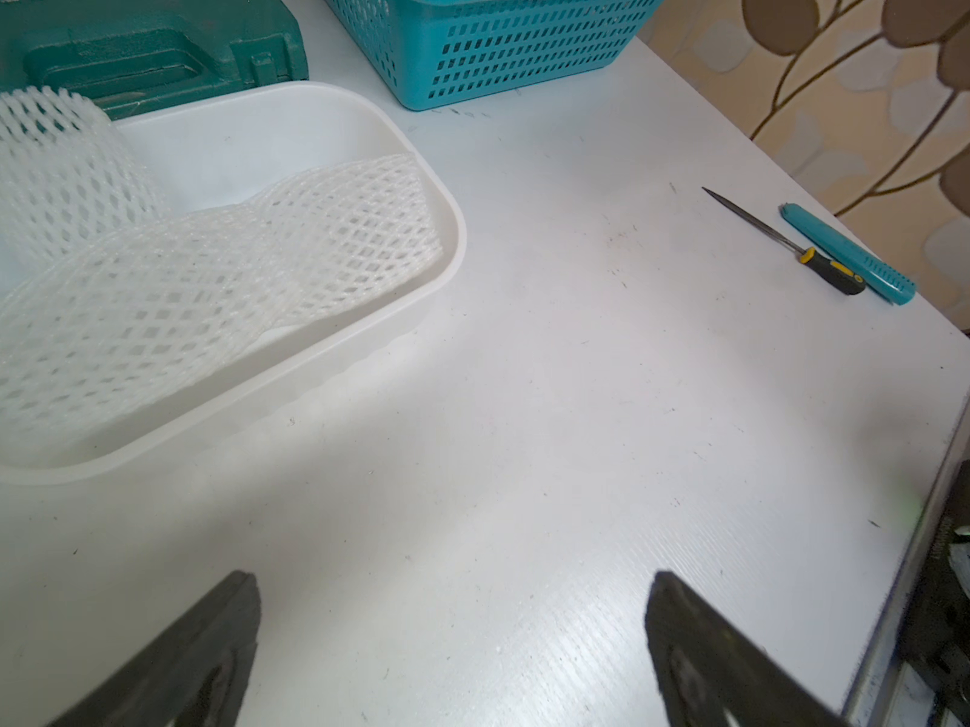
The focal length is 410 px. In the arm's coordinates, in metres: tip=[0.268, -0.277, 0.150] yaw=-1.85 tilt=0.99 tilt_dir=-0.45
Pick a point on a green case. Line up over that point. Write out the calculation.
Green case: pixel (137, 54)
Where the gripper would land: (391, 596)
Offset right in the image ≈ -0.192 m
Offset up in the image ≈ 0.296 m
Image right, in the arm's axes = (cos(yaw), sin(yaw)) = (cos(-1.85), sin(-1.85)) = (-0.276, -0.961)
Image up, in the arm's axes = (-sin(yaw), cos(yaw)) = (0.961, -0.276)
Move = offset right × image right + offset up × image up = -0.192 × (-0.276, -0.961) + 0.296 × (0.961, -0.276) = (0.337, 0.103) m
Goal = tip + move = (0.268, -0.277) + (0.337, 0.103) = (0.605, -0.174) m
Distance to move = √(0.337² + 0.103²) = 0.352 m
Lined up before the move (within 0.02 m)? 0.352 ≥ 0.02, so no
